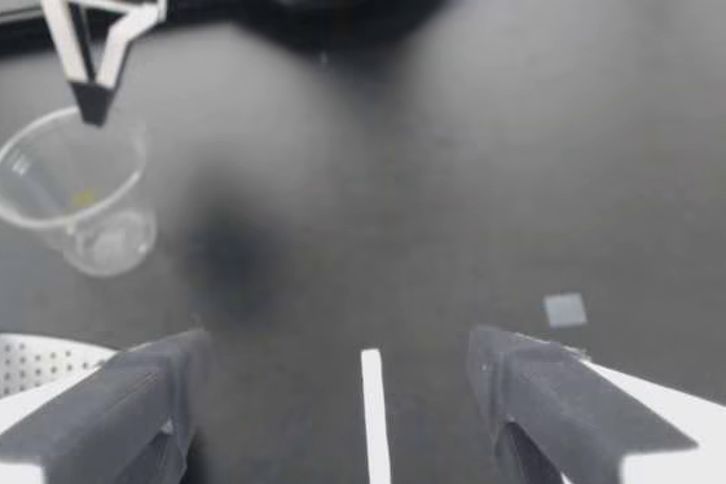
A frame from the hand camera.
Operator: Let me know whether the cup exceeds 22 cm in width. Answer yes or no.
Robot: no
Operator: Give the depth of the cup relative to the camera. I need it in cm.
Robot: I'd say 51.2 cm.
